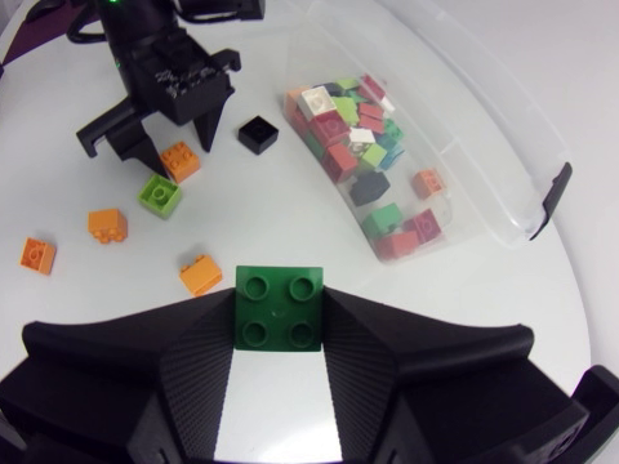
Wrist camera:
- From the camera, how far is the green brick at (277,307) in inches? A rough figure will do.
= 4
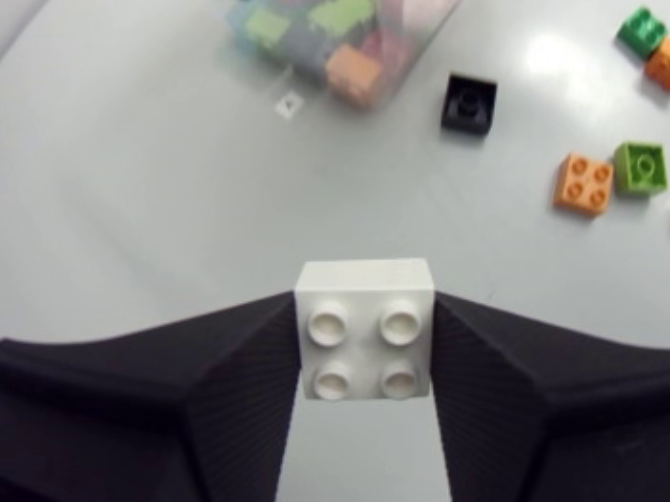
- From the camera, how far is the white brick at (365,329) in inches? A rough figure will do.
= 4
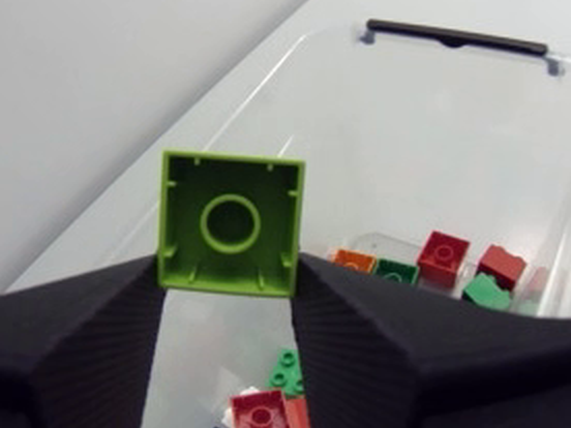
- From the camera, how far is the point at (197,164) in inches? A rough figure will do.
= 4
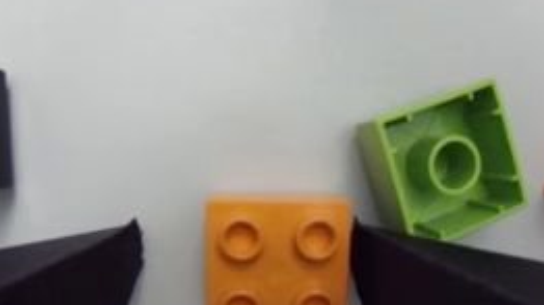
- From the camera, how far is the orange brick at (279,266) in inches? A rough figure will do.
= 4
